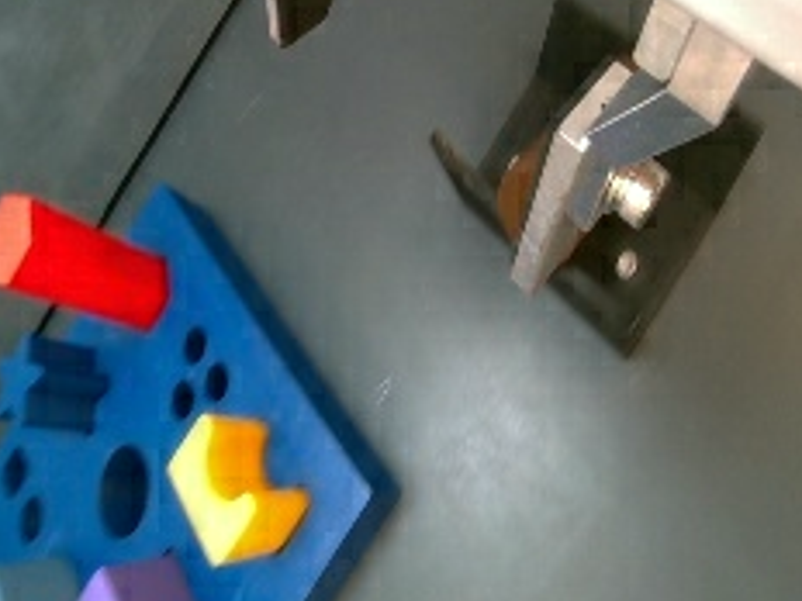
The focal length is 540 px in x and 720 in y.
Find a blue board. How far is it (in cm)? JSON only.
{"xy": [105, 495], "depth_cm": 35.3}
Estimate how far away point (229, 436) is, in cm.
28.2
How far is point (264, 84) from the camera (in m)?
0.44
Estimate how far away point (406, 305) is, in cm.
35.0
